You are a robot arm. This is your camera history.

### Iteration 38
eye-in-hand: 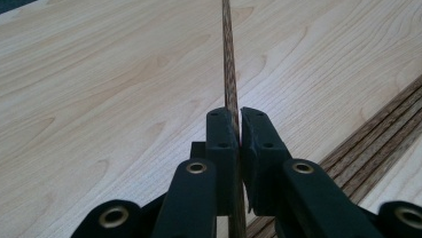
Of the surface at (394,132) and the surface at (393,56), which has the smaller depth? surface at (394,132)
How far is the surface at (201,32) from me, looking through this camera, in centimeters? 25.7
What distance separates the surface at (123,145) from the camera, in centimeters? 19.1
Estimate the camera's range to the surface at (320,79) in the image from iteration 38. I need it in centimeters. 22.3
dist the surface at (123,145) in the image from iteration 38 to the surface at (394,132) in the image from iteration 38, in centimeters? 20.8

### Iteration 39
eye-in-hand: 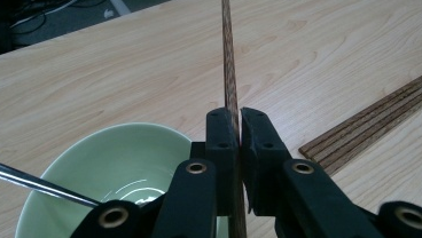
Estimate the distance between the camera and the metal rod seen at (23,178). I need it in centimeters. 15.4

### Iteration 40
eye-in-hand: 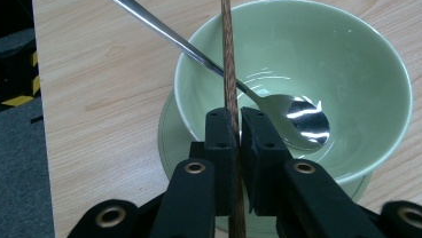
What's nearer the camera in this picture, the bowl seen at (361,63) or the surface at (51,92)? bowl seen at (361,63)
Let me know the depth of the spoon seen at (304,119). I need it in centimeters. 16.0

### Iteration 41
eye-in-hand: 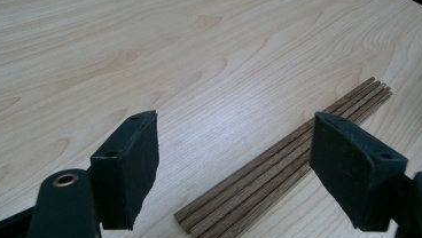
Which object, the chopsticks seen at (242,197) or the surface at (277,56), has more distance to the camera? surface at (277,56)
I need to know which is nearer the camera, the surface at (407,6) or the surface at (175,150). surface at (175,150)
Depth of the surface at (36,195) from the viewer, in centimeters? 17.1

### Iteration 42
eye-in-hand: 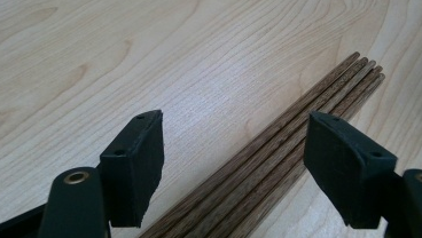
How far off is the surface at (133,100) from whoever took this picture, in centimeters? 14.9
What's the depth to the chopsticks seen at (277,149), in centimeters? 14.0
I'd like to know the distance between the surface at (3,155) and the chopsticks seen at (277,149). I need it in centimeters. 14.5
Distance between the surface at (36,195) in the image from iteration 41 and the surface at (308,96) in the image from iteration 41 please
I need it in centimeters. 24.3
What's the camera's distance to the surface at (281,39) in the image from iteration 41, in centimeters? 29.5
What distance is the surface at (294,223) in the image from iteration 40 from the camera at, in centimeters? 6.9
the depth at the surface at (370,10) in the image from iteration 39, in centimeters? 40.7
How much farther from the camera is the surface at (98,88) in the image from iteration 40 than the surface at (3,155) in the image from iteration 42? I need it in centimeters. 9.8
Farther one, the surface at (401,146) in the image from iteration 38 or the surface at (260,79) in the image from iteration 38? surface at (260,79) in the image from iteration 38
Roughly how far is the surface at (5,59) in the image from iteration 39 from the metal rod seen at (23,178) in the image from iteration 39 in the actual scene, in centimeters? 27.5
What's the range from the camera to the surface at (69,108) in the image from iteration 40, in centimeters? 21.8
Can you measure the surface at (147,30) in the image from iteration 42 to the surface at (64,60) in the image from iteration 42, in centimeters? 5.7
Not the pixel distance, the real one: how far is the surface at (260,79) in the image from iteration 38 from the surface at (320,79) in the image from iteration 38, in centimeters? 5.4
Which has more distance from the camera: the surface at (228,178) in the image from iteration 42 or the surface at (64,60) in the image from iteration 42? surface at (64,60) in the image from iteration 42
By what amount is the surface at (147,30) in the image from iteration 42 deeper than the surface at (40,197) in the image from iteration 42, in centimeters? 5.2
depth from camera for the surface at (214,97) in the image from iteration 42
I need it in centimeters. 15.5
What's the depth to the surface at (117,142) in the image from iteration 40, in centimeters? 19.8
